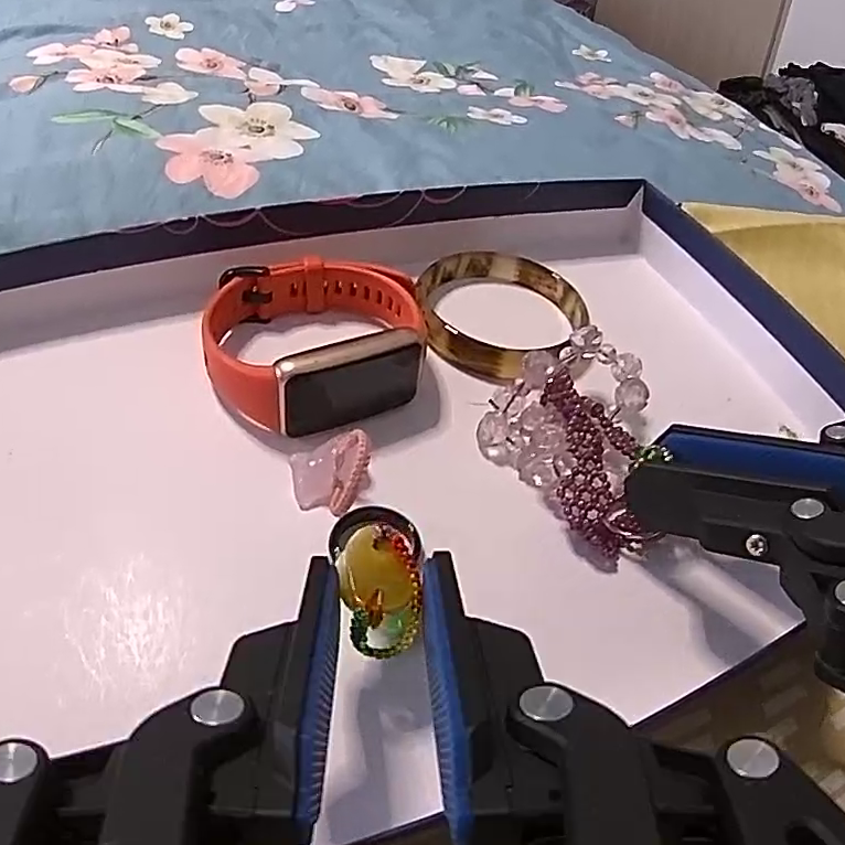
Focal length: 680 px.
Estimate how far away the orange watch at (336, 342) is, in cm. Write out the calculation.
Real span ≈ 6.0 cm
Endpoints: (206, 361), (423, 331)
Span in pixels = √((423 - 206)² + (361 - 331)²) = 219 px
Depth = focal length × real span / span in pixels = 680 × 6.0 / 219 = 18.6 cm
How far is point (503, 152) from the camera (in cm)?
52.4
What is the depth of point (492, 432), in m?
0.190
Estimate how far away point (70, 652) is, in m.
0.137
